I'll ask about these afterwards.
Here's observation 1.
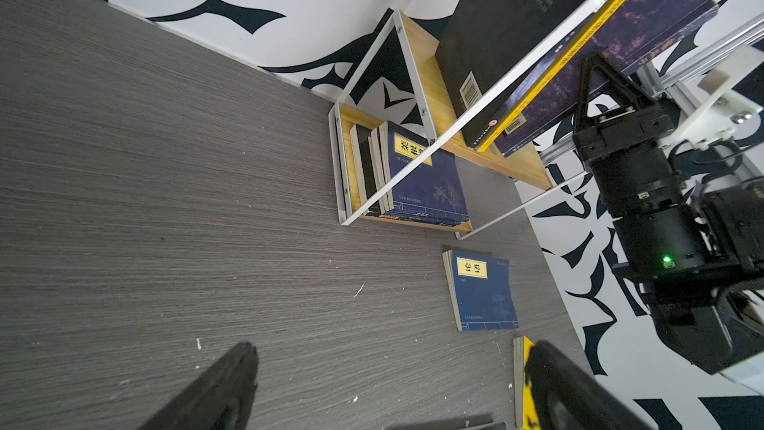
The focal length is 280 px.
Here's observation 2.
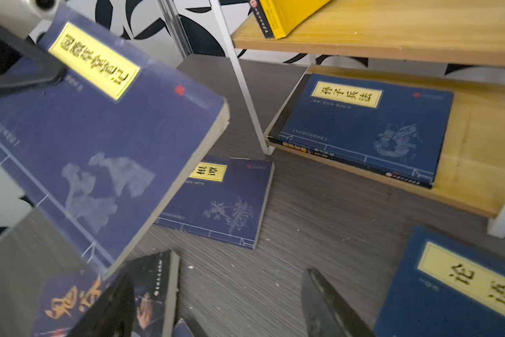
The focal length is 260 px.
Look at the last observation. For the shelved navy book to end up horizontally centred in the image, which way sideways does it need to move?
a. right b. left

a

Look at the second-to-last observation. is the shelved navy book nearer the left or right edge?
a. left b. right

b

